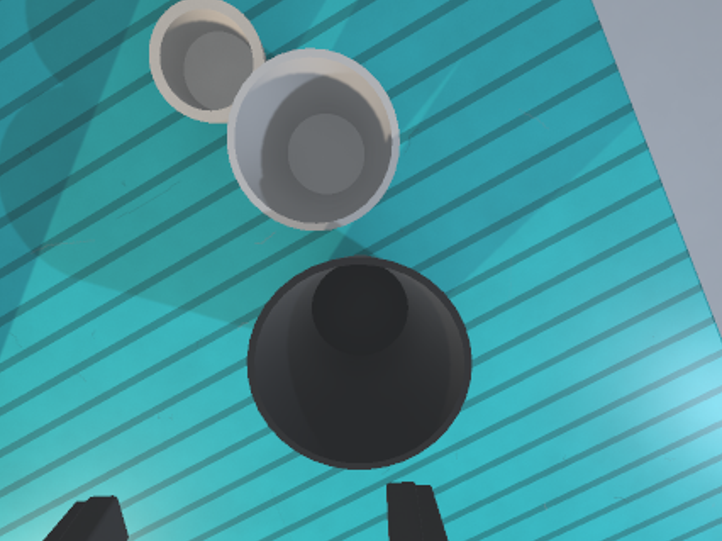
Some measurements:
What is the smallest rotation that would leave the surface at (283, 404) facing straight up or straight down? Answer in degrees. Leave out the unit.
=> 83
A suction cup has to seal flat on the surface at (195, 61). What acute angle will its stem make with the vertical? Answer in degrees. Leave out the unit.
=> 1
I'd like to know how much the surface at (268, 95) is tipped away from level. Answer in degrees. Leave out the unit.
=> 83
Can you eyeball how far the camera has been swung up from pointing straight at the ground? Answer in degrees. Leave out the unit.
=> 9
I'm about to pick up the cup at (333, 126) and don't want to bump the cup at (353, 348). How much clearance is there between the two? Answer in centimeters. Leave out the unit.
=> 1.2
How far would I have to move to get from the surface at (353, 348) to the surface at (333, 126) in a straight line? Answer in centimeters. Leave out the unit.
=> 12.4
